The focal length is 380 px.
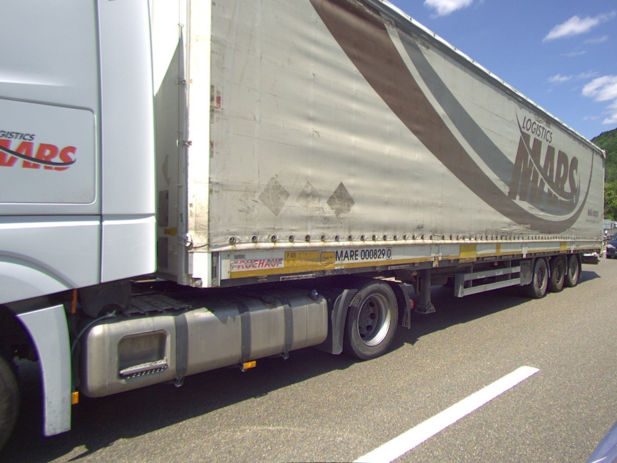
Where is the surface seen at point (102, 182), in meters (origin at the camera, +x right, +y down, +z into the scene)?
(-1.38, -0.31, 2.62)

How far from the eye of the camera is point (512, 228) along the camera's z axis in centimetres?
691

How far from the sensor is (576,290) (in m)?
9.03

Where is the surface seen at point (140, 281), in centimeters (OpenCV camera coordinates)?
(-180, 52, 421)

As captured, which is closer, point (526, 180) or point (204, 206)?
point (204, 206)

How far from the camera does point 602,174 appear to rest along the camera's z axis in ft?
37.3

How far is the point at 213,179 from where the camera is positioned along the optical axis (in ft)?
10.4

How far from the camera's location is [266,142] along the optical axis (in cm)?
338

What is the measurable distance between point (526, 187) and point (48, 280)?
7721mm

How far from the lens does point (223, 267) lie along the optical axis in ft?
10.2

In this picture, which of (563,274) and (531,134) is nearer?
(531,134)

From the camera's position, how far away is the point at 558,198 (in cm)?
862

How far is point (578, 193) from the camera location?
31.6 feet

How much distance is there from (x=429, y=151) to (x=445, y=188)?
2.01ft

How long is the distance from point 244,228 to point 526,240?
629cm

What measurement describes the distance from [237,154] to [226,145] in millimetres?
112

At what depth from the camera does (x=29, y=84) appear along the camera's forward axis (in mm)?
2371

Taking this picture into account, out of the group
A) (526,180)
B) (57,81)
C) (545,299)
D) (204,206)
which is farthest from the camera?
(545,299)

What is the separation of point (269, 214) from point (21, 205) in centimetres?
173

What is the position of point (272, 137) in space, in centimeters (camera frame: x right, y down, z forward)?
(-31, -80, 340)

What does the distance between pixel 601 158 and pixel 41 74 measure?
13784mm

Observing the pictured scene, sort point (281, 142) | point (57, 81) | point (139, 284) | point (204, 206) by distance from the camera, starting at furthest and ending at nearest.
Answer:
point (139, 284) > point (281, 142) > point (204, 206) > point (57, 81)

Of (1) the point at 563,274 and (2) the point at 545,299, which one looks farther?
(1) the point at 563,274
